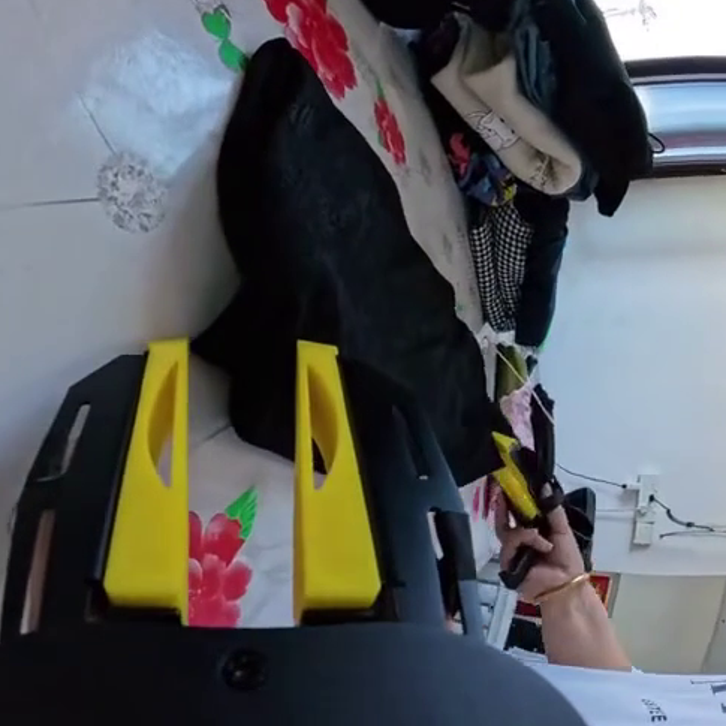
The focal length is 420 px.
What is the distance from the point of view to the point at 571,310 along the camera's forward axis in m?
2.694

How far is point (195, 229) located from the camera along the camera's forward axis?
0.211 metres

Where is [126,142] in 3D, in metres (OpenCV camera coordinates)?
(-0.112, -0.110, 0.166)

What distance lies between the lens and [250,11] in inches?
10.07

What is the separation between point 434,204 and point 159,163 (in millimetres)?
575

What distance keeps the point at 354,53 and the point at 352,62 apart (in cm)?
2.3

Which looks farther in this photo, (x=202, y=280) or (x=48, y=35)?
(x=202, y=280)

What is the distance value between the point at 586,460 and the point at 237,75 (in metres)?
2.737

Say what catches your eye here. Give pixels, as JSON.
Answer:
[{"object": "black long sleeve", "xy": [339, 256]}]

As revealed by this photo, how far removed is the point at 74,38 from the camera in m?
0.130

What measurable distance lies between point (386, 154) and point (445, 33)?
0.418 metres

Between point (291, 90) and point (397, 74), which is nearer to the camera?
point (291, 90)

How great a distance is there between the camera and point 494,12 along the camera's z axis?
1.669 ft

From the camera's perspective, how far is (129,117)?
166 millimetres

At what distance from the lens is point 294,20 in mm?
316

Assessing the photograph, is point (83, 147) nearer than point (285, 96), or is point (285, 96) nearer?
point (83, 147)

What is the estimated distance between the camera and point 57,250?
5.42 inches

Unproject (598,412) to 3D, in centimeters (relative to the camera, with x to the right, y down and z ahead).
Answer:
(147.7, 31.0, 245.7)
